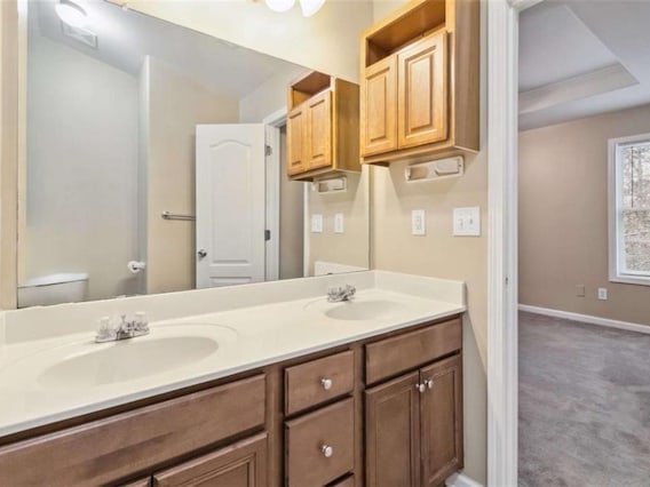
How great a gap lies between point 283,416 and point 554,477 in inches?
56.3

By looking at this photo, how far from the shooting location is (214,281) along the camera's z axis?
1452mm

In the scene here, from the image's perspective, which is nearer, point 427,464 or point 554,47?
point 427,464

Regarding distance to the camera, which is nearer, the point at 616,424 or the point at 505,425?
the point at 505,425

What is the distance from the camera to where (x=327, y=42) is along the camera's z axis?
1.83 metres

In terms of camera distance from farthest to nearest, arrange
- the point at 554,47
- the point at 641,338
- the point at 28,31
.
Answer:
the point at 641,338 > the point at 554,47 > the point at 28,31

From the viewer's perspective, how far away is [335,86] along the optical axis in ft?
6.11

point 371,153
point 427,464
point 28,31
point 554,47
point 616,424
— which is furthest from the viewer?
point 554,47

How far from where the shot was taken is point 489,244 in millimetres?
1439

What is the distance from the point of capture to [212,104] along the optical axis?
4.84 ft

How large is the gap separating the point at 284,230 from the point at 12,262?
983mm

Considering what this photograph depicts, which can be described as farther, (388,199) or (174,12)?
(388,199)

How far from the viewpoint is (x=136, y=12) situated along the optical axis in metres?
1.29

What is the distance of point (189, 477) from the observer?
807 mm

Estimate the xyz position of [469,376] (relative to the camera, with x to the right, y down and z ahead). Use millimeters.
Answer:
(625, 575, 1526)

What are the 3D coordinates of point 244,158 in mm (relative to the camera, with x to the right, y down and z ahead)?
(-355, -376, 1569)

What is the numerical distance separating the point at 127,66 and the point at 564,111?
4.34 m

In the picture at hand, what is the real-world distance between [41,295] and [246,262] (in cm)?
70

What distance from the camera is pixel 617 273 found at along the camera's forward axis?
3966mm

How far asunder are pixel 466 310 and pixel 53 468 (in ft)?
4.65

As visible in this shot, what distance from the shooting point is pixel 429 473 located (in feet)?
4.49

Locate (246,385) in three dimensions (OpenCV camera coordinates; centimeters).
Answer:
(-20, 36, 90)

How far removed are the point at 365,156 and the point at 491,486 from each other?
1.52 meters
